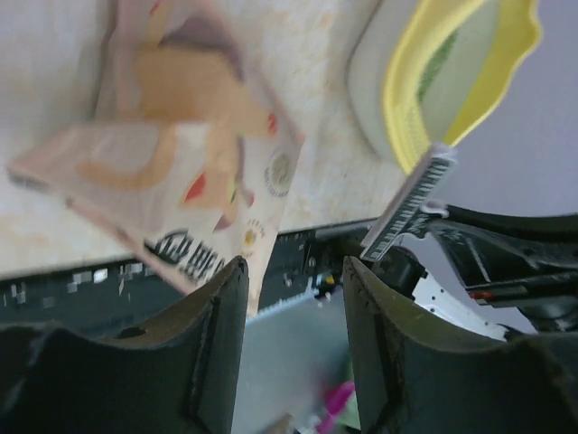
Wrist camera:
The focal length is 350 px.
The spot at pixel (127, 137) is at a depth of 8.1 inches.
The segment joining the spot at pixel (554, 203) and the spot at pixel (225, 321) has a length of 31.1 inches.
The range from the camera to the spot at pixel (503, 295) is 12.2 inches.
The distance from the spot at pixel (233, 223) to the spot at pixel (269, 99) is 5.1 inches.
Looking at the spot at pixel (225, 321) and the spot at pixel (554, 203), the camera sits closer to the spot at pixel (225, 321).
